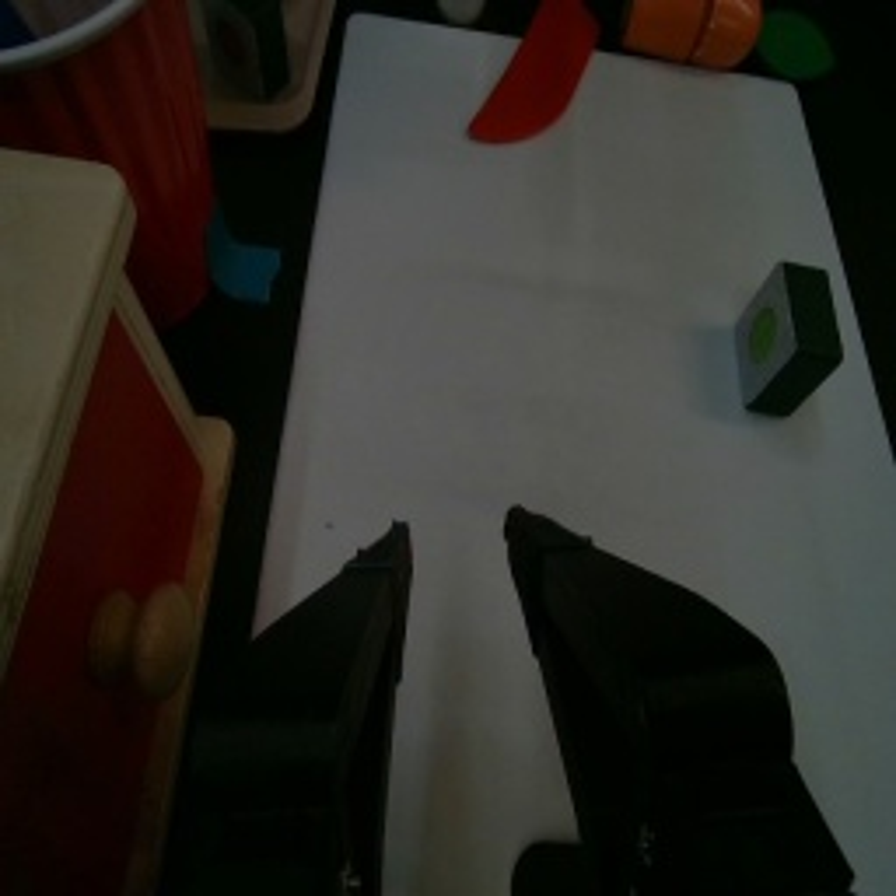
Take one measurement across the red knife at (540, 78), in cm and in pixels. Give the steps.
Actual span ~ 3.7 cm
Opposite edges: (511, 61), (571, 96)
Apparent span = sqrt((571 - 511)**2 + (96 - 61)**2) = 69 px
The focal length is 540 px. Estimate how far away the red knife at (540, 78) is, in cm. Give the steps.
Depth = focal length * actual span / apparent span = 540 * 3.7 / 69 = 29.0 cm
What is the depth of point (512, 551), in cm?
14.2
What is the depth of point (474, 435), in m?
0.222
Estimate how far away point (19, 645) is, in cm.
10.9
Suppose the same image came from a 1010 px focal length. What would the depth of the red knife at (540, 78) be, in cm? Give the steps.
Depth = focal length * actual span / apparent span = 1010 * 3.7 / 69 = 54.2 cm
